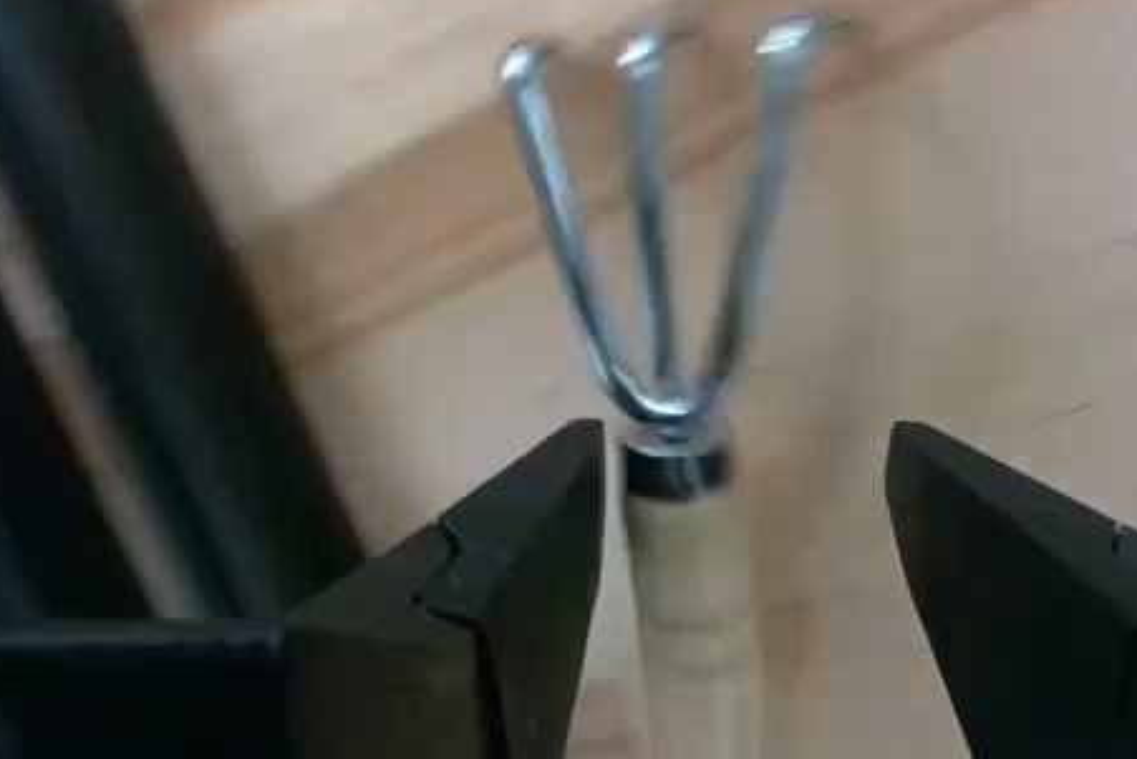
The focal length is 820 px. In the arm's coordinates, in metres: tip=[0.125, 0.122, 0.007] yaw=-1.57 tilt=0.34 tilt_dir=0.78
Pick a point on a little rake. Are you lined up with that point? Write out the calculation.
Little rake: pixel (664, 356)
Spot straight below the gripper: (778, 405)
Gap right in the image ≈ -0.019 m
Gap up in the image ≈ 0.008 m
Image right, in the arm's axes = (cos(yaw), sin(yaw)) = (cos(-1.57), sin(-1.57)) = (0.001, -1.000)
Image up, in the arm's axes = (-sin(yaw), cos(yaw)) = (1.000, 0.001)
Move = gap right × image right + gap up × image up = -0.019 × (0.001, -1.000) + 0.008 × (1.000, 0.001) = (0.008, 0.019) m
New position = tip + move = (0.125, 0.122) + (0.008, 0.019) = (0.133, 0.141) m
Distance to move = √(0.008² + 0.019²) = 0.021 m
Lined up (within 0.02 m)? 0.021 ≥ 0.02, so no
